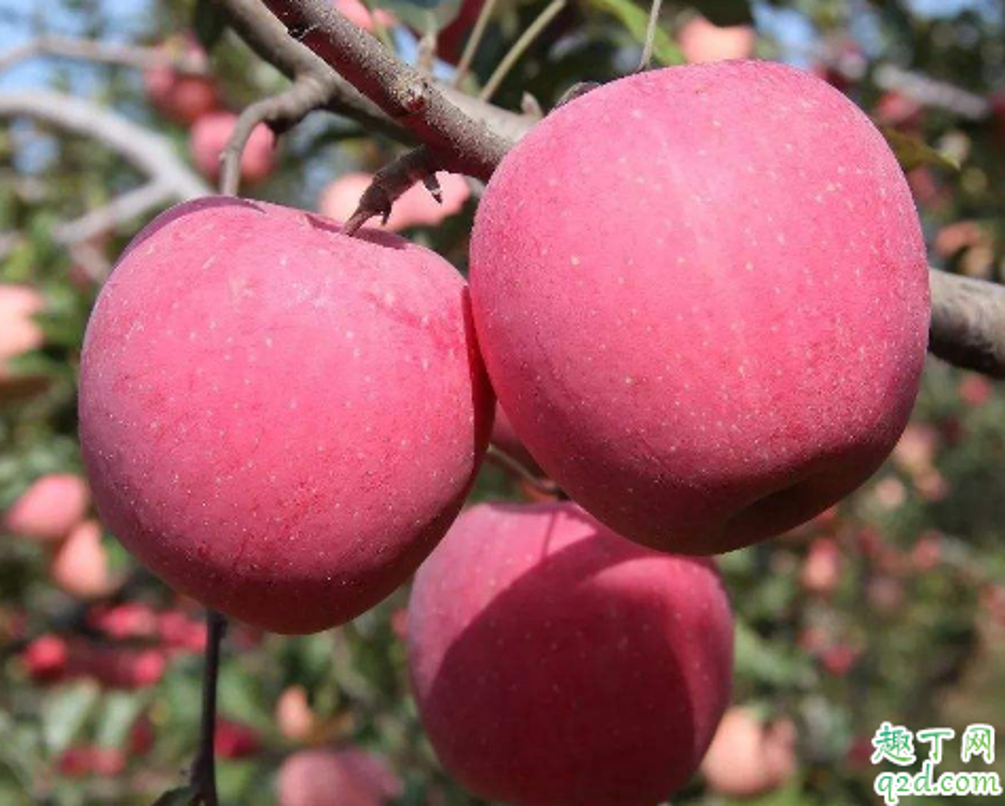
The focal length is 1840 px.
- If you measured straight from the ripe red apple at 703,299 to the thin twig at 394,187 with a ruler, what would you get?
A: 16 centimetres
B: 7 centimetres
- B
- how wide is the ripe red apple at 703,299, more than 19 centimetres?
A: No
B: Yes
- A
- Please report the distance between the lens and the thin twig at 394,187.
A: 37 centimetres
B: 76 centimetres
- A
